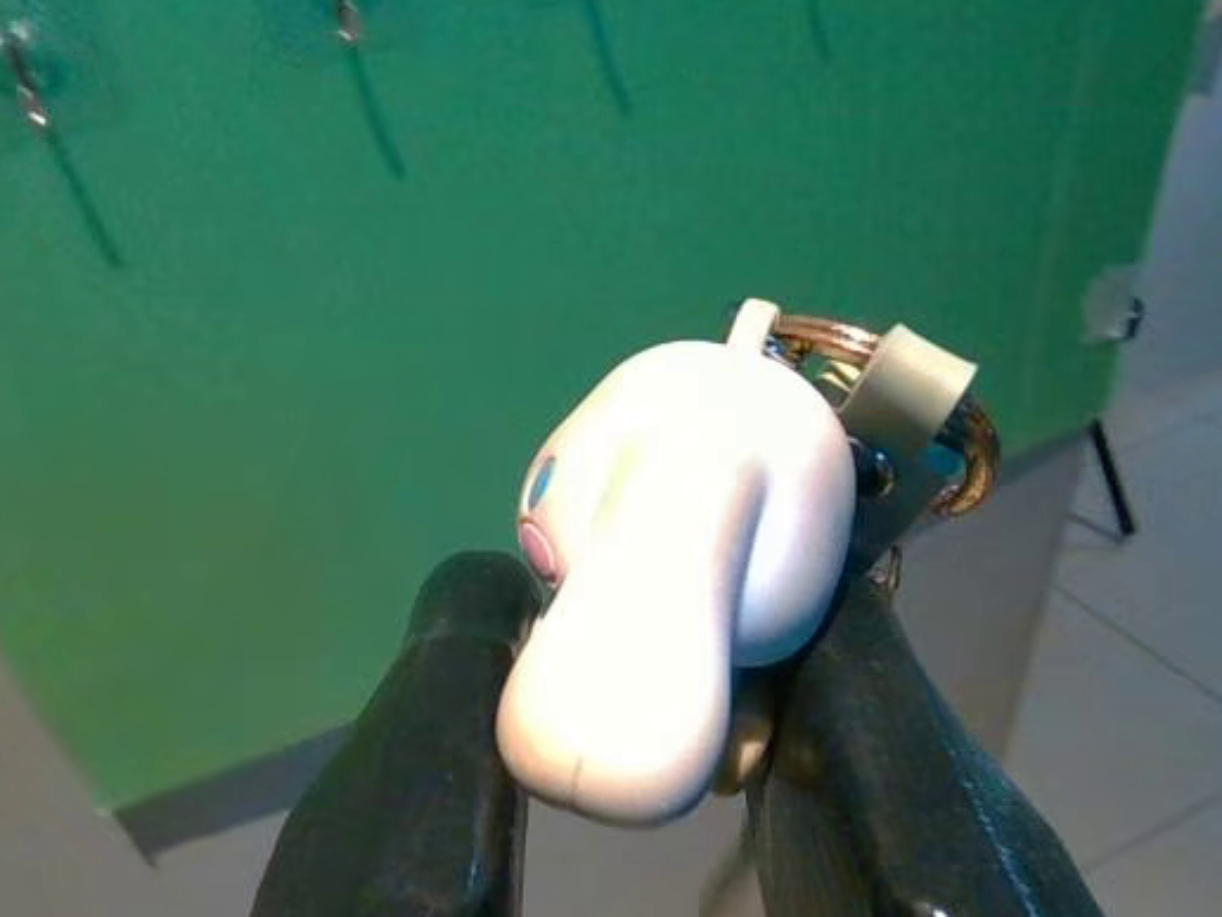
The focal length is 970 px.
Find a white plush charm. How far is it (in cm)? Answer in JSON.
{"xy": [680, 576], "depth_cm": 6.8}
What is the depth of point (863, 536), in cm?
8.8
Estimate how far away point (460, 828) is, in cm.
6.6
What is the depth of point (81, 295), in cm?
31.8
